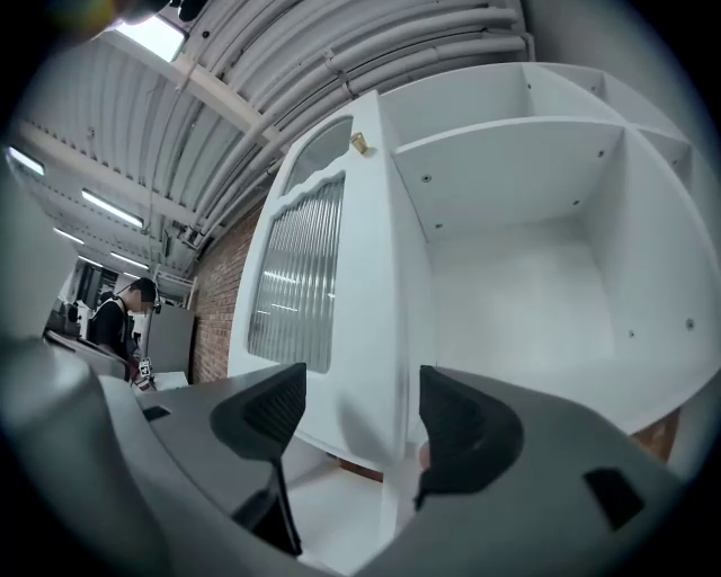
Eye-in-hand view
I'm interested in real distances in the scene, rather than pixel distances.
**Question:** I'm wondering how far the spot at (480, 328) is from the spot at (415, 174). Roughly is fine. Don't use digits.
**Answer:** Twelve inches

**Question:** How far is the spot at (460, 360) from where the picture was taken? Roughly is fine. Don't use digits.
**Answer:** Eleven inches

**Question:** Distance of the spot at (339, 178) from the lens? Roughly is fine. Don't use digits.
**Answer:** Eight inches

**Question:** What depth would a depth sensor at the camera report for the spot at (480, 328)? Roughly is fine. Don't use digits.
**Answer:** Eleven inches

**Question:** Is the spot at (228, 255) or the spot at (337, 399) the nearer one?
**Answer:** The spot at (337, 399)

